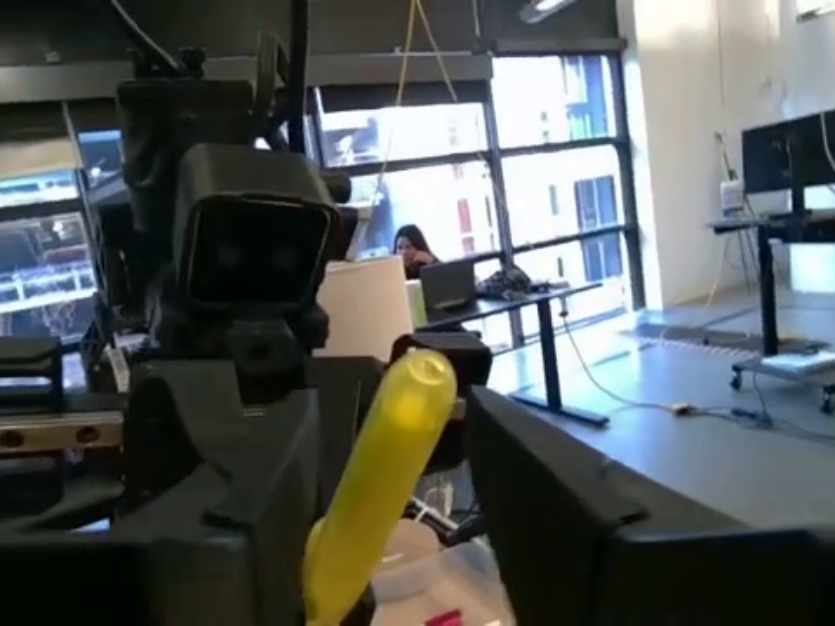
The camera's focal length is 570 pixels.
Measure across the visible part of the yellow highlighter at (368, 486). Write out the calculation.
True size ~ 1.2 cm
Edge pixels: (343, 475), (405, 503)
Size in the image = sqrt((405 - 343)**2 + (503 - 475)**2) = 68 px
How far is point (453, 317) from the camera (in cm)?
289.0
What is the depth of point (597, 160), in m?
4.649
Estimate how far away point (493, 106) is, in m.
4.320
